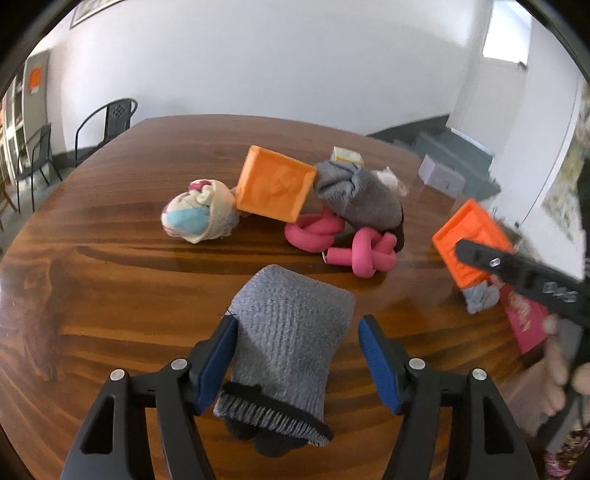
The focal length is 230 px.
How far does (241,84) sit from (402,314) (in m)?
1.90

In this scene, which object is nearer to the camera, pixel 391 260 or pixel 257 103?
pixel 391 260

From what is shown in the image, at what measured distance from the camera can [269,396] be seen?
0.09 m

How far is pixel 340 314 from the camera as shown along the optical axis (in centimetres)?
11.9

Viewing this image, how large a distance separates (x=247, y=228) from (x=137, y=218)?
12.6 cm

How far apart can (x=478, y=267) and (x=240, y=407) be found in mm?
169

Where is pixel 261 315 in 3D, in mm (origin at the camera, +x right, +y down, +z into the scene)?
(-18, 27, 106)

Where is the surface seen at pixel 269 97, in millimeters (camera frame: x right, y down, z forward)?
(-228, -1272, 1436)

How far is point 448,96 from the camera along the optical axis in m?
1.31

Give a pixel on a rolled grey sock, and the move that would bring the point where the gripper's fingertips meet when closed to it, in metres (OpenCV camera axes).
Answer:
[291, 332], offset (-0.003, -0.001, -0.029)

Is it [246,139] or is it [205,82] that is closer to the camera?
[246,139]

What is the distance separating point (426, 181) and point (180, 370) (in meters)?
0.57

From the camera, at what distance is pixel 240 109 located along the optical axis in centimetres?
149.1

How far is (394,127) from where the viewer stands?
5.306 feet

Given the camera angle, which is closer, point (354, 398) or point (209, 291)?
point (354, 398)

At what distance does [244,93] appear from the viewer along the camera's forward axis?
4.575 ft

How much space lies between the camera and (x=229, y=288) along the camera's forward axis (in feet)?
0.55

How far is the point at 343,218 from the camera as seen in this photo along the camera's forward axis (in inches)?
8.06
